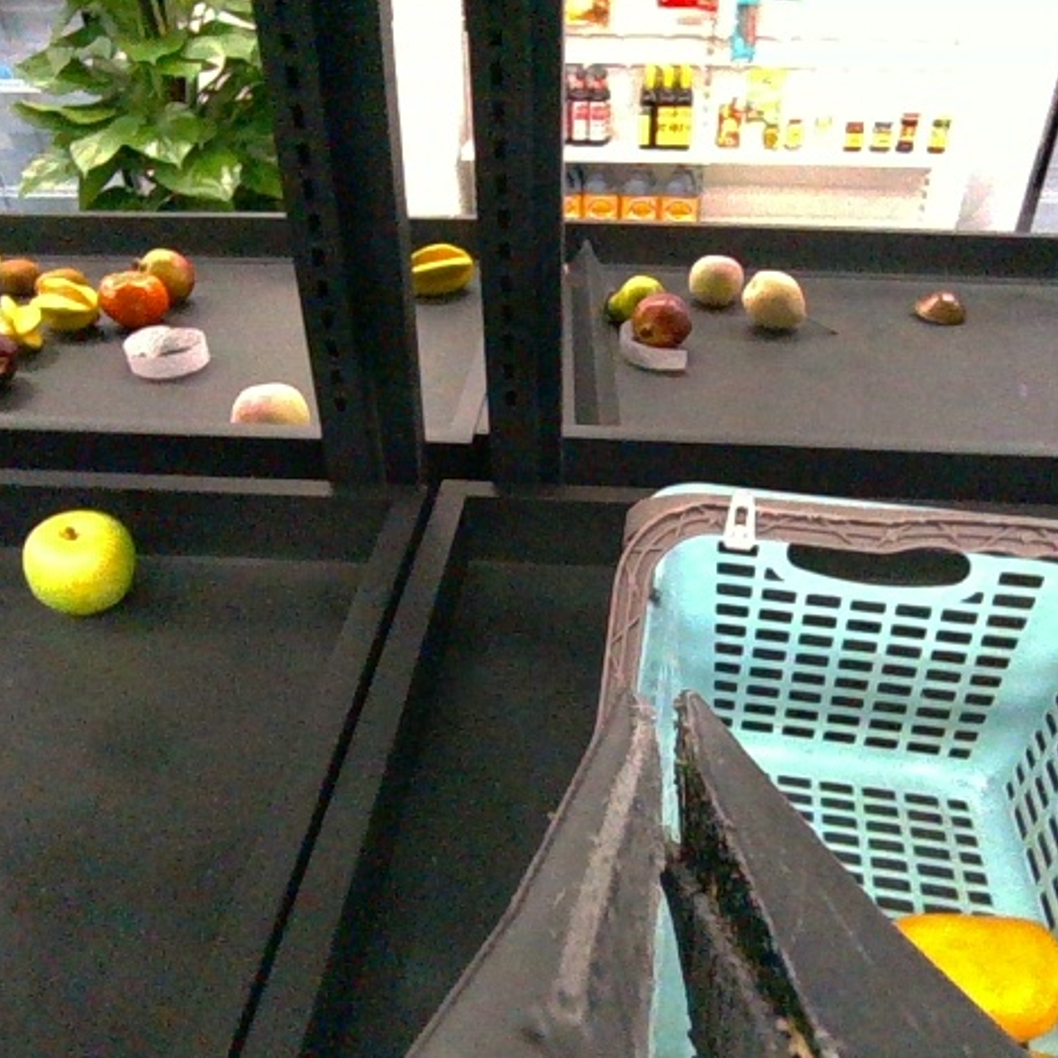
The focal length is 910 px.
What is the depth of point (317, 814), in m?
0.52
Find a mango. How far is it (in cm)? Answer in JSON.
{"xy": [991, 968], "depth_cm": 43.6}
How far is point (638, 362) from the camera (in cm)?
116.0
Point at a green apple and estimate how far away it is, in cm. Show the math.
Position in the image: (80, 564)
Opposite edges: (79, 509), (79, 616)
Span in the image = 616 - 509 = 107 px
Actual span ≈ 8.9 cm
Distance = focal length * actual span / span in the image = 910 * 8.9 / 107 = 75.7 cm
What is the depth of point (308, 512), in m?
0.79
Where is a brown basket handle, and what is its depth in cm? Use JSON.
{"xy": [939, 534], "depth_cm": 33.0}
